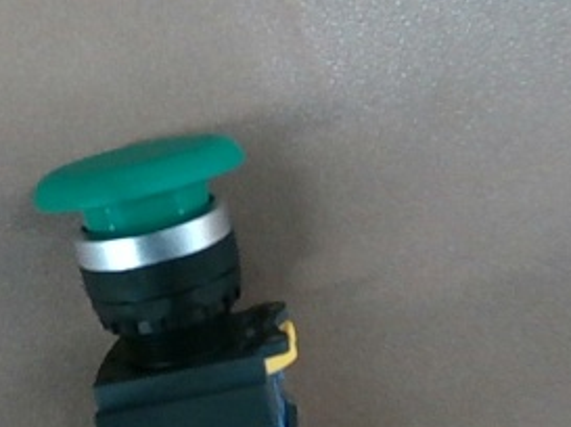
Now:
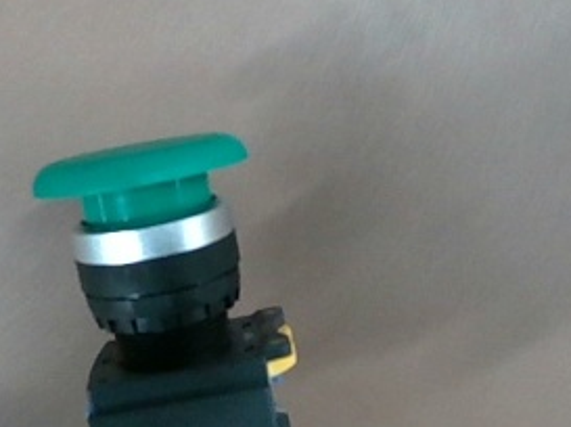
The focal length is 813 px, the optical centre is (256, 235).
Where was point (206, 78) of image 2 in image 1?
[75, 115]
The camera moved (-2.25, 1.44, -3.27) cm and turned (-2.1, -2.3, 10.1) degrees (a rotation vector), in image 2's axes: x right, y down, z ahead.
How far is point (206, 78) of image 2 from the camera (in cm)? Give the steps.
In image 1: (75, 115)
Lens distortion: small
With the camera's turn undone = (75, 115) rotated by (2.1, 2.3, -10.1) degrees = (87, 116)
Disparity in x = 87 - 206 = -119 px
Pixels from centre = 87 - 256 = -169 px
Depth = (focal length × move right - pixels from centre × move ahead) / disparity = (813 × (-2.25) - (-169) × (-3.27)) / (-119) = (-1829.25 - 552.63) / (-119) = -2381.88 / (-119) = 20.0 cm
